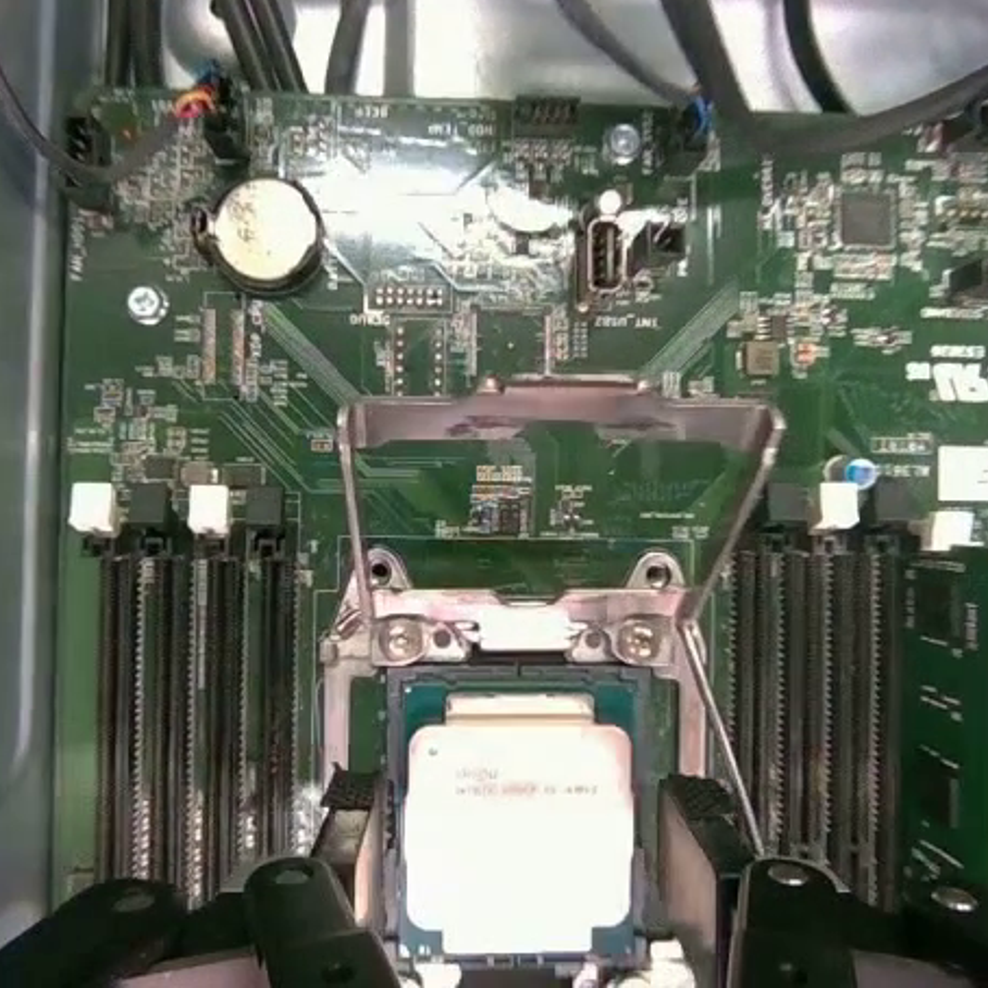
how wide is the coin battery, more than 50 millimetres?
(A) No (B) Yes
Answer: (A) No
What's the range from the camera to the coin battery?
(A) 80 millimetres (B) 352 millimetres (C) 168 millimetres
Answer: (C) 168 millimetres
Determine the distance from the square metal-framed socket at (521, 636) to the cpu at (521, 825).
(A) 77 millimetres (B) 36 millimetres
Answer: (B) 36 millimetres
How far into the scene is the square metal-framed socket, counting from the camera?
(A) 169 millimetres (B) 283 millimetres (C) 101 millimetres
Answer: (A) 169 millimetres
